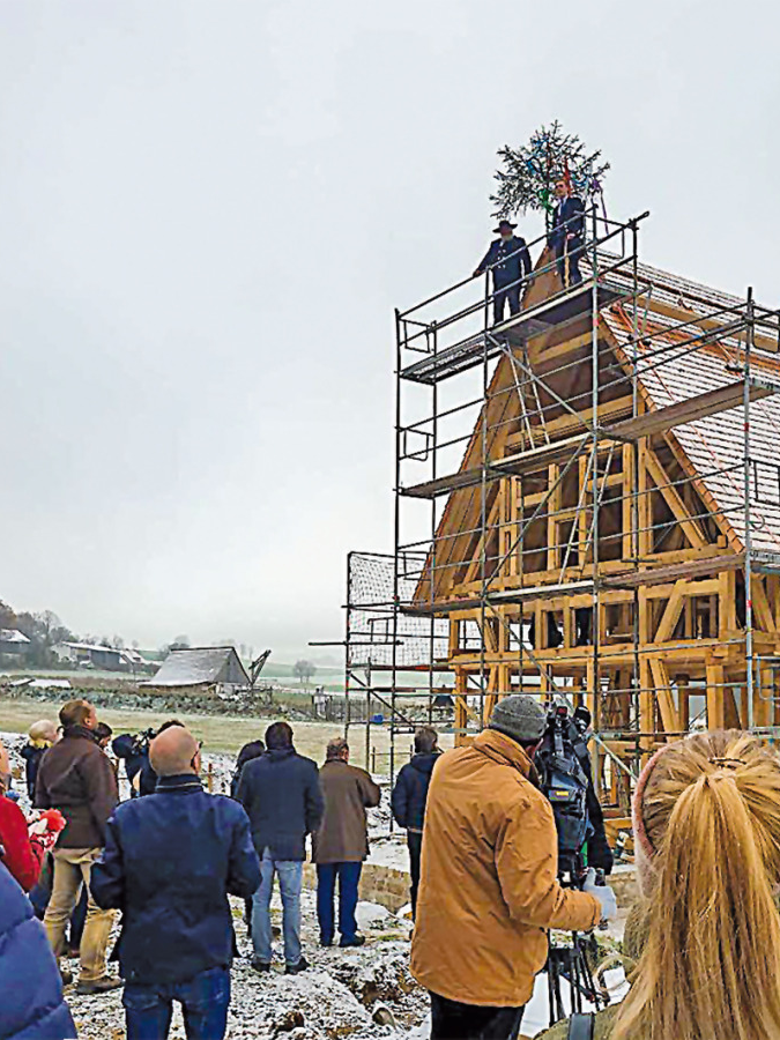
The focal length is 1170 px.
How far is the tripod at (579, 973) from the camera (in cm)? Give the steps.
Opposite edges: (551, 933), (551, 1025)
True size ~ 37.6 cm
Size in the image = 1025 - 933 = 92 px
Depth = focal length * true size / size in the image = 1170 * 37.6 / 92 = 478.2 cm
